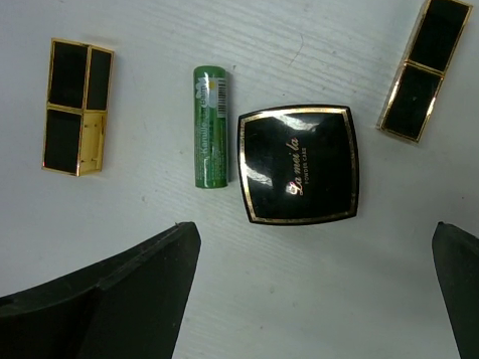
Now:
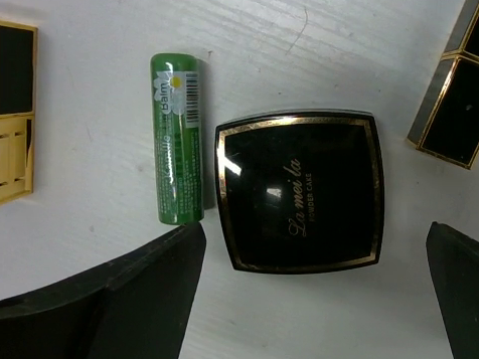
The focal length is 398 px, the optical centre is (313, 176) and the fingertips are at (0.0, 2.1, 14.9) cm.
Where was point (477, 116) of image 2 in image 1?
[420, 104]
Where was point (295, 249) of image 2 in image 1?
[294, 206]
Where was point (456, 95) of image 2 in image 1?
[404, 90]
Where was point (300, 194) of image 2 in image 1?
[298, 163]
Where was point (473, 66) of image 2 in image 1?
[415, 70]
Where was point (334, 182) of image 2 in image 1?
[322, 154]
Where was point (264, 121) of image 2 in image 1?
[272, 111]
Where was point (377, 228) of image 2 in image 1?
[354, 188]
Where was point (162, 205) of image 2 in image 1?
[198, 174]
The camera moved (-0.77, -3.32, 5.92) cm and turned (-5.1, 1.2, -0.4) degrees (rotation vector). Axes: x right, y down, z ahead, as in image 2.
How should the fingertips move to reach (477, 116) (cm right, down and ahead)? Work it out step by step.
In image 1: (420, 104)
Lens distortion: small
Corrected for the turn = (420, 104) rotated by (5.1, -1.2, 0.4) degrees = (414, 68)
Disparity in x = 414 - 477 = -63 px
Pixels from centre = 414 - 313 = 101 px
Depth = (focal length * move right - pixels from centre * move ahead) / disparity = (398 * (-0.77) - 101 * 5.92) / (-63) = (-306.46 - 597.92) / (-63) = -904.38 / (-63) = 14.4 cm
Right of the camera = (x - centre x) * depth / focal length = (477 - 313) * 14.4 / 398 = 5.9 cm
Down from the camera = (y - centre y) * depth / focal length = (116 - 176) * 14.4 / 398 = -2.2 cm
Offset = (right, down, depth) - fingertips = (5.9, -2.2, 14.4) - (0.0, 2.1, 14.9) = (5.9, -4.3, -0.5) cm
Would closing now pinch that exact spot? no
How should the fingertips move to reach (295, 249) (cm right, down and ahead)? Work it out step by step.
In image 1: (294, 206)
Lens distortion: small
Corrected for the turn = (294, 206) rotated by (5.1, -1.2, 0.4) degrees = (286, 170)
Disparity in y = 170 - 249 = -79 px
Pixels from centre = 170 - 176 = -6 px
Depth = (focal length * move down - pixels from centre * move ahead) / disparity = (398 * (-3.32) - (-6) * 5.92) / (-79) = (-1321.36 - (-35.52)) / (-79) = -1285.84 / (-79) = 16.3 cm
Right of the camera = (x - centre x) * depth / focal length = (295 - 313) * 16.3 / 398 = -0.7 cm
Down from the camera = (y - centre y) * depth / focal length = (249 - 176) * 16.3 / 398 = 3.0 cm
Offset = (right, down, depth) - fingertips = (-0.7, 3.0, 16.3) - (0.0, 2.1, 14.9) = (-0.7, 0.9, 1.4) cm
Would closing now pinch that exact spot? maybe
